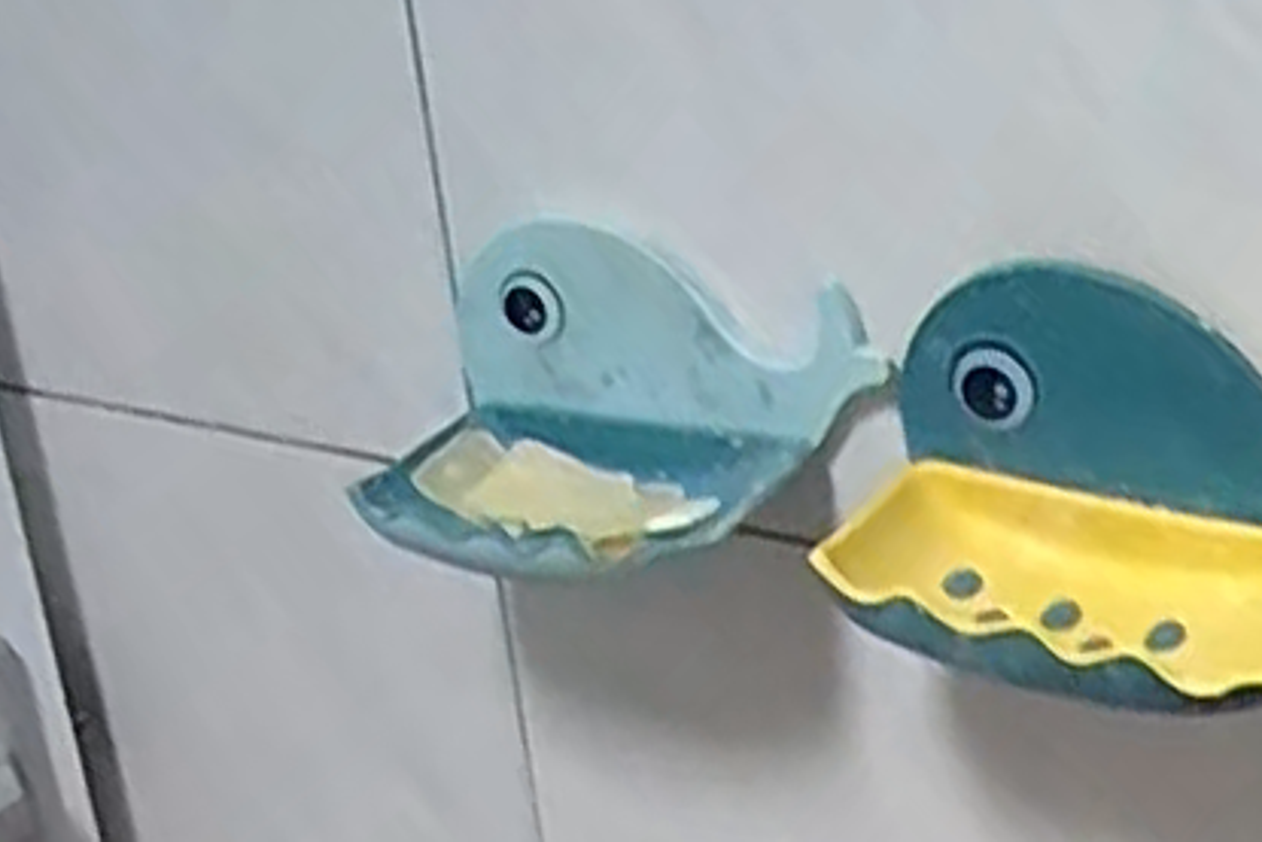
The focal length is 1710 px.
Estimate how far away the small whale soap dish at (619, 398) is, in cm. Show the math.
Opposite edges: (351, 503), (888, 364)
Real size ≈ 16.2 cm
Size in the image = √((888 − 351)² + (503 − 364)²) = 555 px
Distance = focal length × real size / size in the image = 1710 × 16.2 / 555 = 49.9 cm
